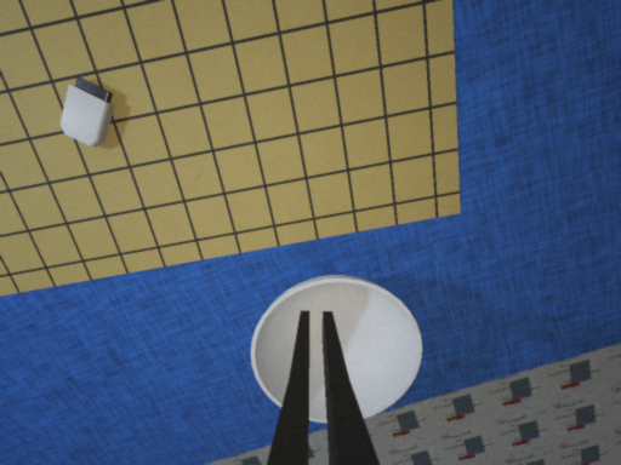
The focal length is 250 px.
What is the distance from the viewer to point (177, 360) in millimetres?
258

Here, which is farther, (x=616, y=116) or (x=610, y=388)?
(x=610, y=388)

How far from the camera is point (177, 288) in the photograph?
0.780 feet

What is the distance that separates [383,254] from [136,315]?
0.243 metres

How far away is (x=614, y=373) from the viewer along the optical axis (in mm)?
1100

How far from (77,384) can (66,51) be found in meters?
0.309

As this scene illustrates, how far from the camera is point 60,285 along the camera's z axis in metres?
0.235

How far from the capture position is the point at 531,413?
115.2 cm

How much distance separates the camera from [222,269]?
0.765 ft

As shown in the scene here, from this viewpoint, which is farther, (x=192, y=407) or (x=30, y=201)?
(x=192, y=407)

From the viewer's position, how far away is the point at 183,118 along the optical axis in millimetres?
200

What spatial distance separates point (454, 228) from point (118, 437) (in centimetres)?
41.8

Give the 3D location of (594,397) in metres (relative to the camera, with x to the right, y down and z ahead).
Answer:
(1.270, 0.739, 1.132)

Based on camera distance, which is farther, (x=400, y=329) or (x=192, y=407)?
(x=192, y=407)

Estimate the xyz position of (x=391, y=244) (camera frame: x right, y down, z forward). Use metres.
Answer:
(0.073, 0.010, 0.228)

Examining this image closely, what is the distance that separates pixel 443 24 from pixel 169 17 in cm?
19.9

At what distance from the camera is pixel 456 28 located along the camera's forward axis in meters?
0.187
